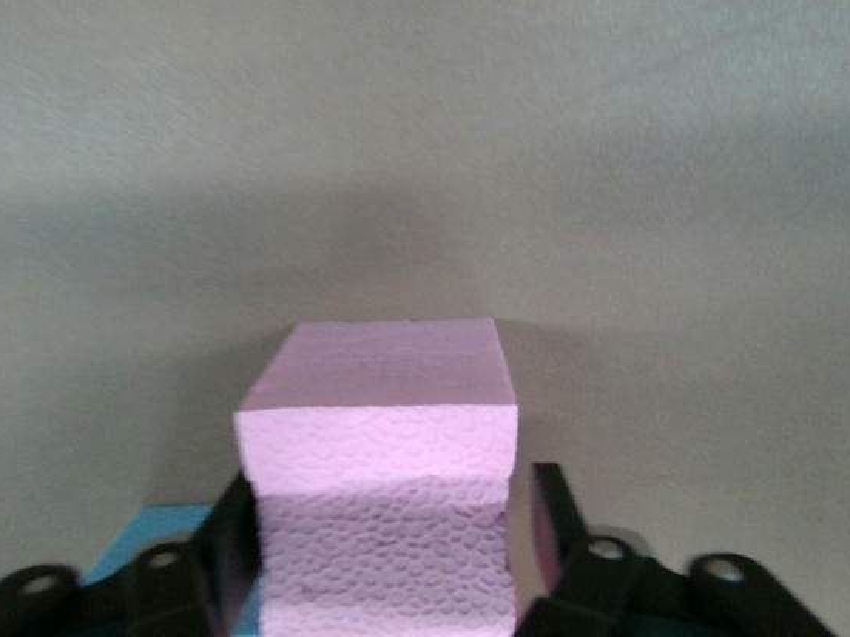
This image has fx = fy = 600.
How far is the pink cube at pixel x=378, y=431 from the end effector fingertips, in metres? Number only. 0.048
